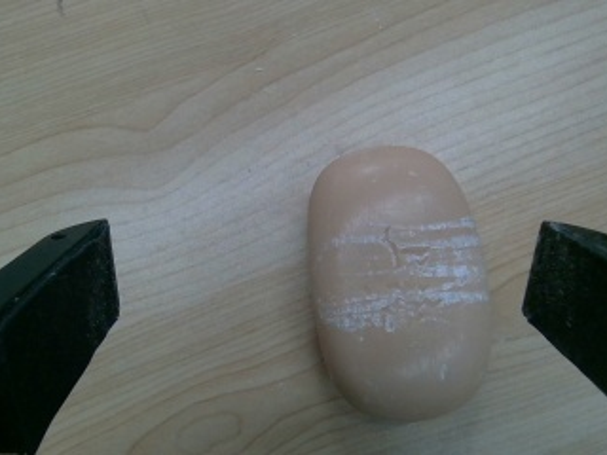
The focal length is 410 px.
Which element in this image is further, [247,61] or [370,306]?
[247,61]

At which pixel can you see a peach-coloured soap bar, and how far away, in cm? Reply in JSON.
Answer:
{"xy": [401, 283], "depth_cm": 13.1}

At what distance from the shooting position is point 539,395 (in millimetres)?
152

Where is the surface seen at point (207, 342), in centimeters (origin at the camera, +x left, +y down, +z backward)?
(3.7, 4.4, -15.4)

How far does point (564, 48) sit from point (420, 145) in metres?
0.071

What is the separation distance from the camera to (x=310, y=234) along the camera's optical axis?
0.143m

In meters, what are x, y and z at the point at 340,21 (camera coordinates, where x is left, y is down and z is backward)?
(-0.015, -0.086, -0.174)

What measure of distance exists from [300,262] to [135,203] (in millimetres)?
70

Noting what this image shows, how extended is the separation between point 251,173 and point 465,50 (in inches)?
3.98

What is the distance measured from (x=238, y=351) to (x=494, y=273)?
100 mm

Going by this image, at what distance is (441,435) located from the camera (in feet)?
0.492

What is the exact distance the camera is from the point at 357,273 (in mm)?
132

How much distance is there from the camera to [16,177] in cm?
16.4

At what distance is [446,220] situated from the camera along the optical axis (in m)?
0.136

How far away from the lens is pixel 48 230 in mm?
160

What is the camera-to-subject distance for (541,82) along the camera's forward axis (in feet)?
0.557

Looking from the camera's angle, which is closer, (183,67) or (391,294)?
(391,294)

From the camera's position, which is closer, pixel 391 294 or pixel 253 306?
pixel 391 294
